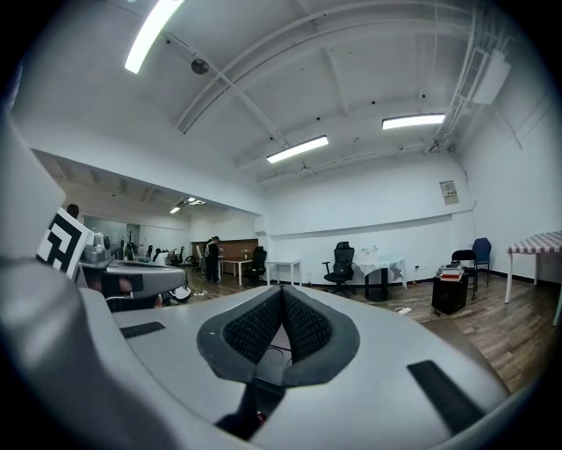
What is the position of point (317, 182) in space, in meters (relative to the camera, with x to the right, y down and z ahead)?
(1.026, -1.156, 3.778)

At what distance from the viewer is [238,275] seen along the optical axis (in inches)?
196.31

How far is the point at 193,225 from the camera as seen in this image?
6867mm

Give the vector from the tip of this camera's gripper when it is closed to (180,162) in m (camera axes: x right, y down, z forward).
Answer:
(-2.021, -1.235, 2.037)

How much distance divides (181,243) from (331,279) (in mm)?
7342

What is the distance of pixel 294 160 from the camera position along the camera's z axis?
11.624ft

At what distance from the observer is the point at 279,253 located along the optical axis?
4178 millimetres

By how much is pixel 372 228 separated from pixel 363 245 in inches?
19.37

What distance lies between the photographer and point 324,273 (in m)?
3.426

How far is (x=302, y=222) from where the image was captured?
388.2 cm

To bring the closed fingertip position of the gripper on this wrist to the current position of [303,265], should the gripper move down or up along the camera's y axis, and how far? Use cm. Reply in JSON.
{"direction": "down", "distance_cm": 123.5}

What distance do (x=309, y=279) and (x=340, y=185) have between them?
9.199ft

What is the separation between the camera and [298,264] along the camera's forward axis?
382.8 centimetres

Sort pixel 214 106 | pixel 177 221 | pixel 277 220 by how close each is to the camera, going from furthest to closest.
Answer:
1. pixel 177 221
2. pixel 277 220
3. pixel 214 106

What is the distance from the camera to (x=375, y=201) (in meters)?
2.953

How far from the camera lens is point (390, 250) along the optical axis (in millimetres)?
2685

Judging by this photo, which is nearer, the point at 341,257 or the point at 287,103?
the point at 287,103

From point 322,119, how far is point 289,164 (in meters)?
1.600

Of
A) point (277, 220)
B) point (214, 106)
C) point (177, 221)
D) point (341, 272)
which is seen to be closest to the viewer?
point (214, 106)

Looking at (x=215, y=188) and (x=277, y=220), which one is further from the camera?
(x=277, y=220)

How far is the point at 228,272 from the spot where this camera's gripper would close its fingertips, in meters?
6.106

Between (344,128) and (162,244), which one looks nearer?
(344,128)

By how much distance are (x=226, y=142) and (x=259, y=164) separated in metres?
1.139

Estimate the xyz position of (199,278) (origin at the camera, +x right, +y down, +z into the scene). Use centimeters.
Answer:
(-312.5, 213.6, 435.3)

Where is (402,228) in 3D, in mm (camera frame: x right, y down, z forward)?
(2900, 156, 2586)

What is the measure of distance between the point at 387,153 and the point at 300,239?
132.28 inches

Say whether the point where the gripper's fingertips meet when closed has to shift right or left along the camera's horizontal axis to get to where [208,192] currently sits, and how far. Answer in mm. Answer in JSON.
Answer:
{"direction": "left", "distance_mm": 1616}
